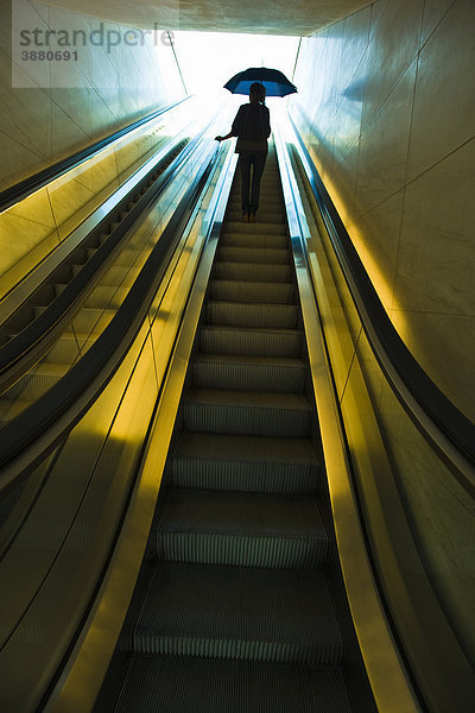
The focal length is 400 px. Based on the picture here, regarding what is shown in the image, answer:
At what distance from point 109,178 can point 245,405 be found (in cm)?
485

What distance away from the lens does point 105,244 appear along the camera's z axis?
2723 mm

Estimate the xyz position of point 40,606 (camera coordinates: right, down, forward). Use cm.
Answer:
(-58, 74, 118)

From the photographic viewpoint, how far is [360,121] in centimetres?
356

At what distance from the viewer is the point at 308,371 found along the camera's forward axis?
2674mm

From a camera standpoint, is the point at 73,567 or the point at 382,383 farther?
the point at 382,383

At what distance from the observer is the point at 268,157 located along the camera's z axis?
25.5 ft

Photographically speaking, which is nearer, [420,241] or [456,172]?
[456,172]

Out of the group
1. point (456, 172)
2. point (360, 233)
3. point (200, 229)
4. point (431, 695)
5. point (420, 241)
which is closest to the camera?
point (431, 695)

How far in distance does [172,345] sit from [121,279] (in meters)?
0.57

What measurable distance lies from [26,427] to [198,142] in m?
6.97

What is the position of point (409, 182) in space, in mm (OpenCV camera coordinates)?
(980, -994, 2273)

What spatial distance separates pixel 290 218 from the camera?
4.64m

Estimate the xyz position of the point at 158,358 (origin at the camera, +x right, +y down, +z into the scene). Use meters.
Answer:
(-0.48, 0.01, 2.44)

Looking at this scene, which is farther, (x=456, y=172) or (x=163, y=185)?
(x=163, y=185)

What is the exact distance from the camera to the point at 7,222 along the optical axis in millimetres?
3666

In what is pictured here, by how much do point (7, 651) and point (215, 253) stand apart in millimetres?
3603

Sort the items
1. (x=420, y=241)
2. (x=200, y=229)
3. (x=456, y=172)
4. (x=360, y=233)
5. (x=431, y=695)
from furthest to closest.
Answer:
1. (x=200, y=229)
2. (x=360, y=233)
3. (x=420, y=241)
4. (x=456, y=172)
5. (x=431, y=695)

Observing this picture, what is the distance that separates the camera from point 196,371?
2732 mm

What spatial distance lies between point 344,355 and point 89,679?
188cm

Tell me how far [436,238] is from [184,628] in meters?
2.00

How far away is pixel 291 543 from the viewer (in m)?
1.81

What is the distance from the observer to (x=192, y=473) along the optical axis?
213cm
